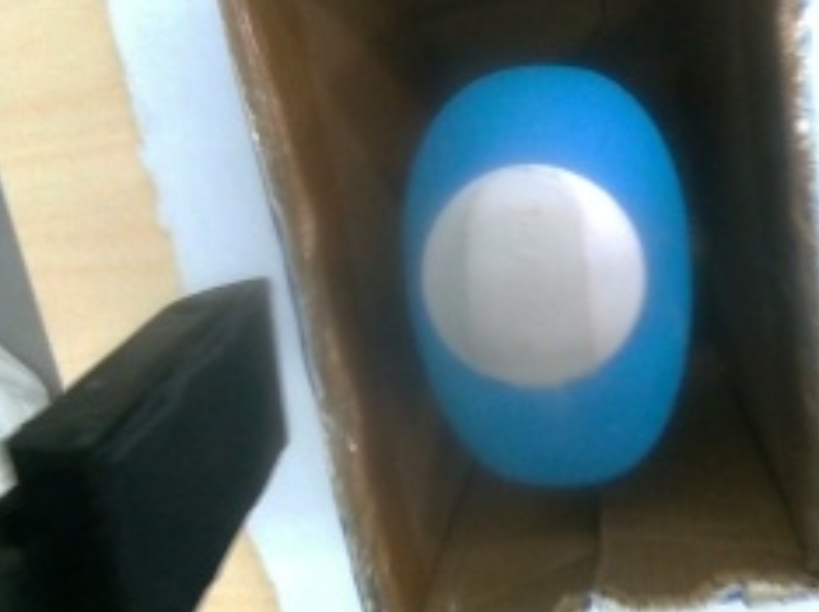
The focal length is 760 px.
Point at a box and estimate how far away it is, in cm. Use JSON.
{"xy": [372, 36], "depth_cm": 21.3}
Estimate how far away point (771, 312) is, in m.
0.158
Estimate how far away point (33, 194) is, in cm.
34.0
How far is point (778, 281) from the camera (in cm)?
15.0
